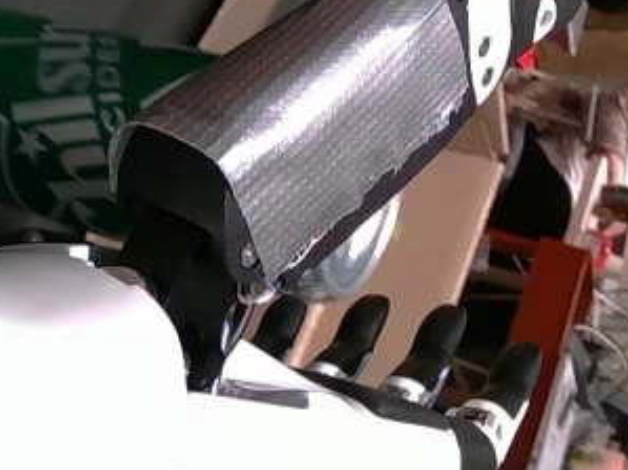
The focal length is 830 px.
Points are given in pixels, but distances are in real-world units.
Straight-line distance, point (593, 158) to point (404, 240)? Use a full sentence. A string stretched from point (593, 158) to point (404, 240) would measure 1.62 m.
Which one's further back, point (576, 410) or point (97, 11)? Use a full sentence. Of the pair point (576, 410) and point (97, 11), the one farther out is point (576, 410).
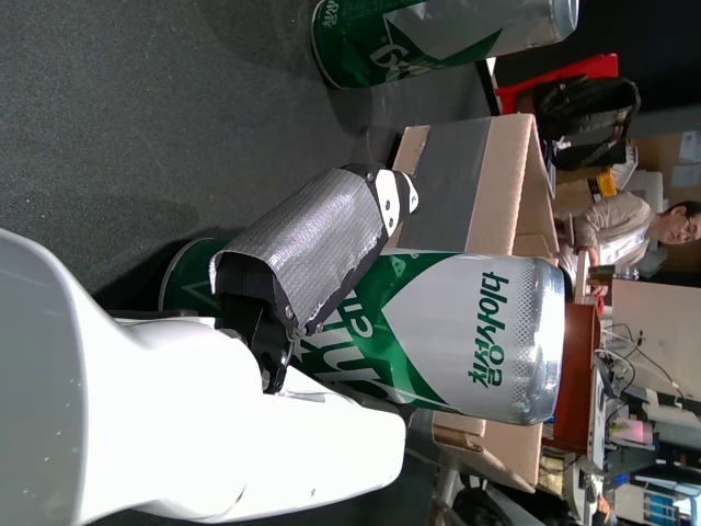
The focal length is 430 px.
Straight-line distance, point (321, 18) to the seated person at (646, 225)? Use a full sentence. A string stretched from point (321, 18) to the seated person at (646, 225) would measure 2.25 m.
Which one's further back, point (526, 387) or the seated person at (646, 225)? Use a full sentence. Of the pair point (526, 387) and the seated person at (646, 225), the one farther out is the seated person at (646, 225).
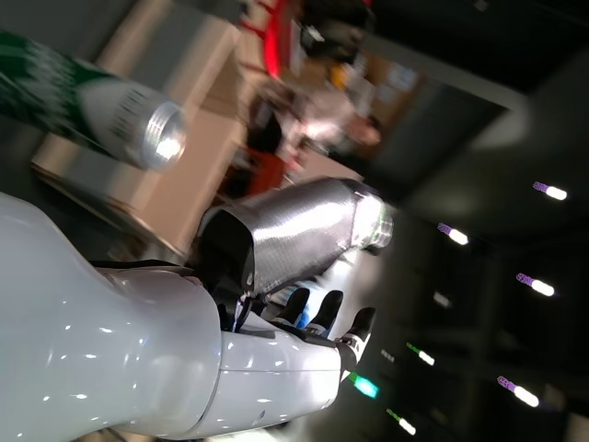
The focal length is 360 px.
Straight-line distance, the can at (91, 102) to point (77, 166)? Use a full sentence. A string stretched from the can at (91, 102) to point (77, 166) would measure 0.12 m.
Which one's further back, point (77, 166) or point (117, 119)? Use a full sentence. Of the pair point (77, 166) and point (117, 119), the one farther out is point (77, 166).
